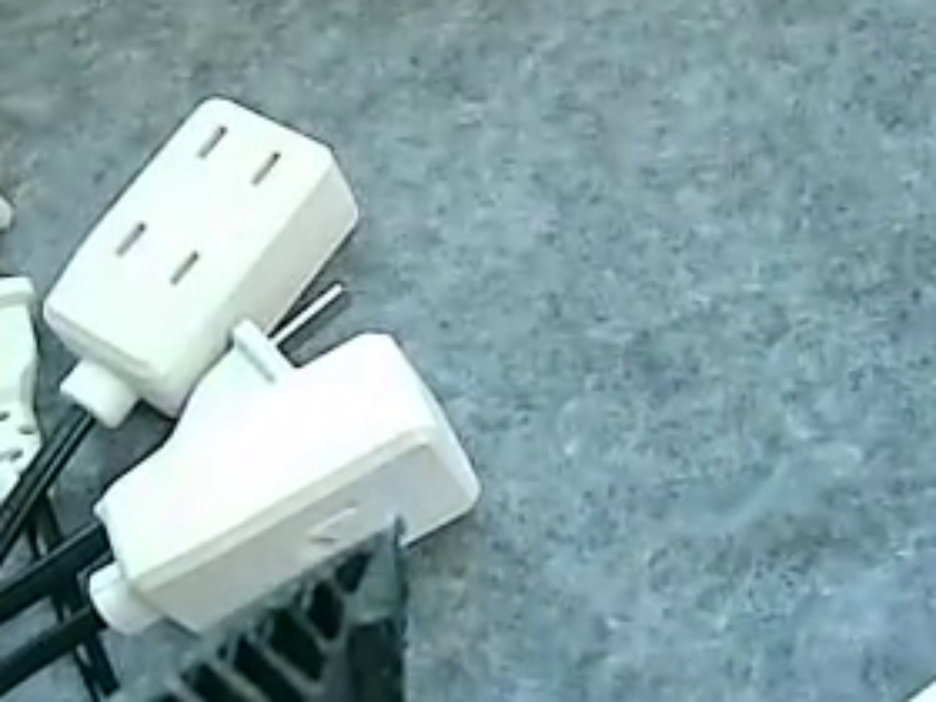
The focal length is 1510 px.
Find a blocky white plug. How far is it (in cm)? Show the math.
Pixel: (285, 466)
Opposite edges: (109, 527), (426, 392)
Size in the image = √((426 - 109)² + (527 - 392)²) = 345 px
Physical size ≈ 5.0 cm
Distance = focal length × physical size / size in the image = 1510 × 5.0 / 345 = 21.9 cm
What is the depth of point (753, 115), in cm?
28.9
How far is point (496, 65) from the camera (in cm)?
30.6
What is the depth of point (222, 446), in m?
0.22
